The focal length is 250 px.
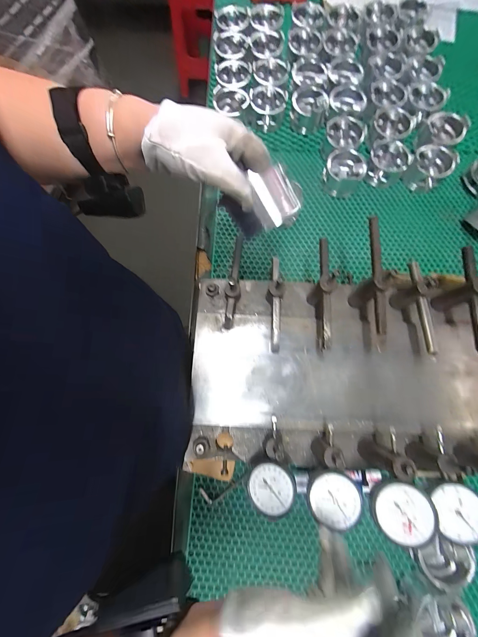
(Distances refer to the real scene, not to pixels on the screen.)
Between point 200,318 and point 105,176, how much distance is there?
196 mm

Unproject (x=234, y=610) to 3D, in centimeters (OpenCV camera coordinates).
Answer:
(-0.3, 21.6, 17.9)

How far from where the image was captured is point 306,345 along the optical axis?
1.115 feet

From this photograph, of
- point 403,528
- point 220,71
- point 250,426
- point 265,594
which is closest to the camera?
point 265,594

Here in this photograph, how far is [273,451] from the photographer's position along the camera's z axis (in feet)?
0.936

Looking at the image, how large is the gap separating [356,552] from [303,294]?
292mm

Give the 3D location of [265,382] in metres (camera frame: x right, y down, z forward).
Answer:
(0.037, 0.087, 0.327)

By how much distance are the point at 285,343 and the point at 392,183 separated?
1.568 ft

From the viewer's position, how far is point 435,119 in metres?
0.536

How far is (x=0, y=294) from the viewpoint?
7.40 inches

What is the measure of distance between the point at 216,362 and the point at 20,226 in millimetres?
238

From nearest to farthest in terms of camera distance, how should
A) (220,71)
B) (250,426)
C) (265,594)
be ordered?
(265,594) → (250,426) → (220,71)

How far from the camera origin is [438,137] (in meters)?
0.545

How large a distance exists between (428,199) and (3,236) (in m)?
0.722

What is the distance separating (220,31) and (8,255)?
0.774m

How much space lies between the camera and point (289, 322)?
348 millimetres

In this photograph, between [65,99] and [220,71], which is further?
[220,71]

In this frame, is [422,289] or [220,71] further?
[220,71]

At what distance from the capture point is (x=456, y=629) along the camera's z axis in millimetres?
339

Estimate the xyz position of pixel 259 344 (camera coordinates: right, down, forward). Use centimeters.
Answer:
(3.0, 3.7, 34.0)

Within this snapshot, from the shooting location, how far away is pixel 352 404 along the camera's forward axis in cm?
31.9

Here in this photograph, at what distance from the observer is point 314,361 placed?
0.332 m

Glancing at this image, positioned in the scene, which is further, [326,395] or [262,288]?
[262,288]
